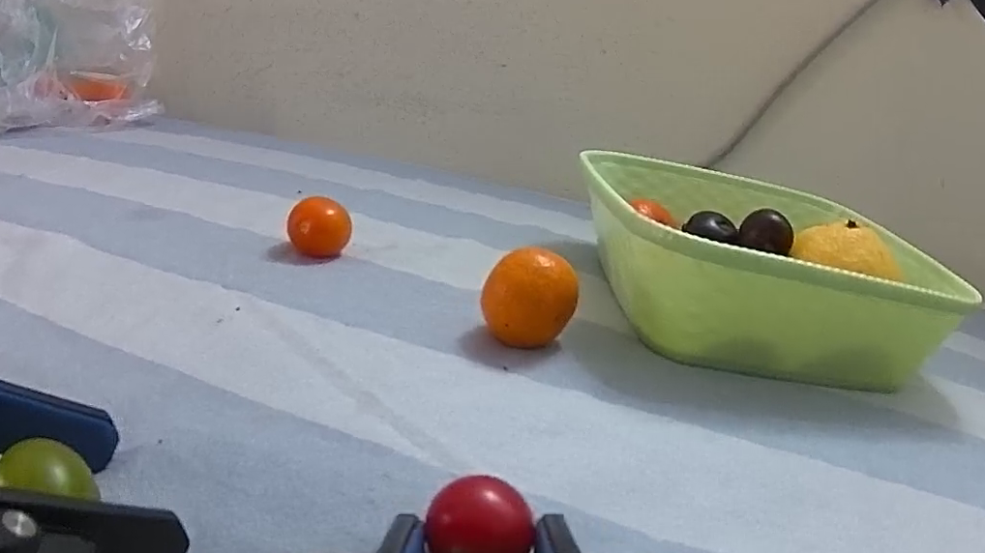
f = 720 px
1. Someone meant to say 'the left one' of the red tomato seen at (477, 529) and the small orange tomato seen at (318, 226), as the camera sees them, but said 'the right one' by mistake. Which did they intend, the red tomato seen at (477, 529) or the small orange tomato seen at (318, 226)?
the small orange tomato
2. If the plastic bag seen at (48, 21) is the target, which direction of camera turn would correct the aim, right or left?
left
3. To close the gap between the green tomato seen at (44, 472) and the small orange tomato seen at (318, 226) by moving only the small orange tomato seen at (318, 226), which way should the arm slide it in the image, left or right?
left
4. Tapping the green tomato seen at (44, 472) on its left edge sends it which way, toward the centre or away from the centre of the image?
toward the centre
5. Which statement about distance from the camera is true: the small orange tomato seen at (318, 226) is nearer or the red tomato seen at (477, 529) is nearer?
the red tomato is nearer
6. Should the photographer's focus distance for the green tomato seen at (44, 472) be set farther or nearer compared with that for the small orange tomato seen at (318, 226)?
nearer
